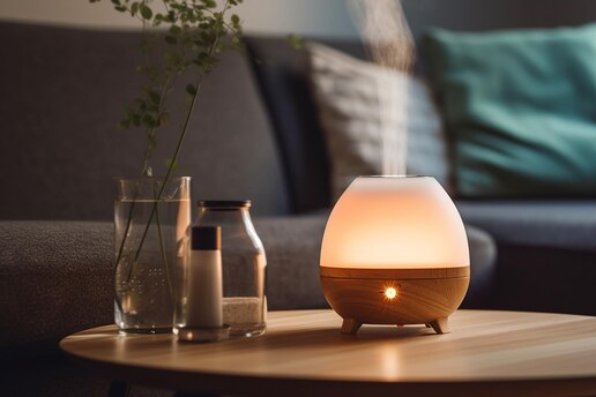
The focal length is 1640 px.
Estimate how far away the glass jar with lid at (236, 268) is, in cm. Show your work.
Edge pixels: (218, 200), (258, 335)
True span ~ 13.2 cm
Apparent span = sqrt((258 - 218)**2 + (335 - 200)**2) = 141 px
Distance from the camera = focal length * true span / apparent span = 1640 * 13.2 / 141 = 153.5 cm
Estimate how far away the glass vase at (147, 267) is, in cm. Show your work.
Edge pixels: (152, 177), (152, 332)
True span ~ 14.8 cm
Apparent span = 332 - 177 = 155 px
Distance from the camera = focal length * true span / apparent span = 1640 * 14.8 / 155 = 156.6 cm
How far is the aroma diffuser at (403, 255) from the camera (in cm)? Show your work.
Edge pixels: (395, 176), (395, 325)
True span ~ 14.2 cm
Apparent span = 325 - 176 = 149 px
Distance from the camera = focal length * true span / apparent span = 1640 * 14.2 / 149 = 156.3 cm
